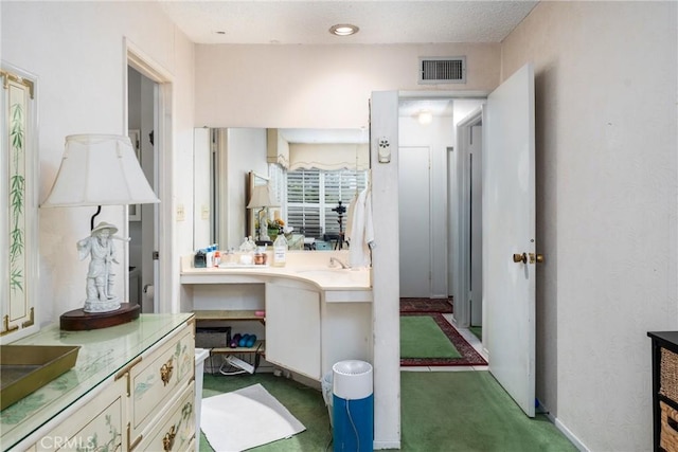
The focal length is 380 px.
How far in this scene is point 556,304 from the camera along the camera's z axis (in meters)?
2.13

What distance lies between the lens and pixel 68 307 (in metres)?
1.50

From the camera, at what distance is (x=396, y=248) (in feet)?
6.48

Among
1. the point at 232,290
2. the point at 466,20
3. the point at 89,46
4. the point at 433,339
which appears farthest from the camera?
the point at 433,339

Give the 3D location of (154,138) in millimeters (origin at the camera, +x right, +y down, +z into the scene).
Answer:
(-1241, -590, 2531)

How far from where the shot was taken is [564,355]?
2049mm

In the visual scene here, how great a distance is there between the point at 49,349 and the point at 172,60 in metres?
2.06

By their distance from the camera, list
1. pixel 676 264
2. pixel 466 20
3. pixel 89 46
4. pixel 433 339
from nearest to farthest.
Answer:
pixel 676 264 → pixel 89 46 → pixel 466 20 → pixel 433 339

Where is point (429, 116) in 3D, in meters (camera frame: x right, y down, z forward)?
(1.13, -1.36, 4.69)

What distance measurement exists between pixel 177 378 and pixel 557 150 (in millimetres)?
2188

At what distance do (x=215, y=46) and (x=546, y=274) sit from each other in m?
2.81

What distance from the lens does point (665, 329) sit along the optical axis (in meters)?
1.41

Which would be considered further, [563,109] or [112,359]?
[563,109]

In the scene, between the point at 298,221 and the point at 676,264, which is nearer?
the point at 676,264

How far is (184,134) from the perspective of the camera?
2.75 meters

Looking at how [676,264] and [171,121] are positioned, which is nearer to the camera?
[676,264]

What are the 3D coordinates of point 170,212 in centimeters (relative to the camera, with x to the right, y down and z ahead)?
(-113, -9, 252)

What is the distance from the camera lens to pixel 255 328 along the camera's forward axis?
297 centimetres

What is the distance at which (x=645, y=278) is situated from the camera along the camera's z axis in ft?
4.87

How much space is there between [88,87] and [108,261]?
801 mm

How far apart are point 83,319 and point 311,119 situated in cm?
210

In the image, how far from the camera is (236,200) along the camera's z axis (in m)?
2.99

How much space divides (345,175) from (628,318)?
1.99 metres
